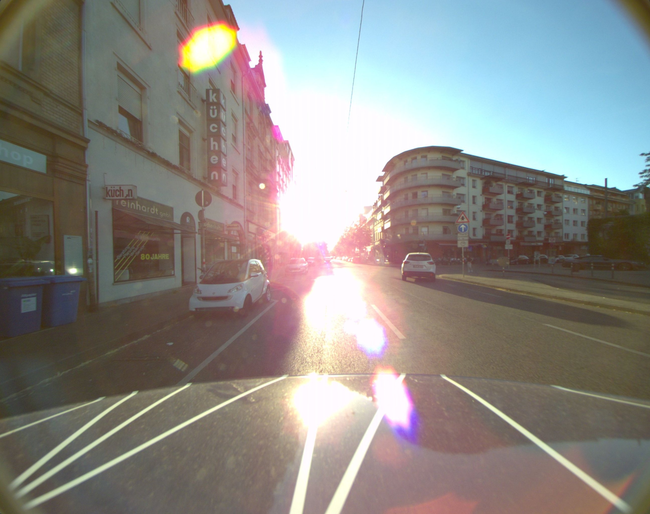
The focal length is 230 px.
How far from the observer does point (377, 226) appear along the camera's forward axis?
58.0m

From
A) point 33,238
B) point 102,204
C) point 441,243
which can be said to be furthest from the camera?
point 441,243

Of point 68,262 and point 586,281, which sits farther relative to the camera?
point 586,281

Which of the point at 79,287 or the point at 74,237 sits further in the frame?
the point at 74,237

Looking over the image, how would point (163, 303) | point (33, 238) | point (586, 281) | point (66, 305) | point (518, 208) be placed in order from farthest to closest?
point (518, 208), point (586, 281), point (163, 303), point (33, 238), point (66, 305)

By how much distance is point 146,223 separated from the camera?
24.3 feet

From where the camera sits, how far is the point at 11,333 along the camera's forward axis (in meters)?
4.14

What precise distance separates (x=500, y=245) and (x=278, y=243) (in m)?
40.8

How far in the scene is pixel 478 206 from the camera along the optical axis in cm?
3987

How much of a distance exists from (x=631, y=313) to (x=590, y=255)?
2607cm

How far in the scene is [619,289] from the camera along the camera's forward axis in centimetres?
1038

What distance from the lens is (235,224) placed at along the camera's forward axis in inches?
625

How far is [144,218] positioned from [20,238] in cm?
279

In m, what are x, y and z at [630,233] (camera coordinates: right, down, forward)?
(28.14, -2.45, 21.12)

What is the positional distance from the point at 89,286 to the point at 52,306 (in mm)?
1396

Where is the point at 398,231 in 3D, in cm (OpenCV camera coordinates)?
(1267, -497, 3999)

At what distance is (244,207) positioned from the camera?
1760cm

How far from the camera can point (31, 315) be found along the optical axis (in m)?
4.39

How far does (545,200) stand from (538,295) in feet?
185

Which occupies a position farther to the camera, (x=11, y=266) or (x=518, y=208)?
(x=518, y=208)

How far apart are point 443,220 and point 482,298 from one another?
97.1 ft

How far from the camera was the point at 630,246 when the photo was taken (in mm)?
21115

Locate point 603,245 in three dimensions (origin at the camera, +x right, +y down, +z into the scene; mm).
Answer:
(27567, -1402, 22654)
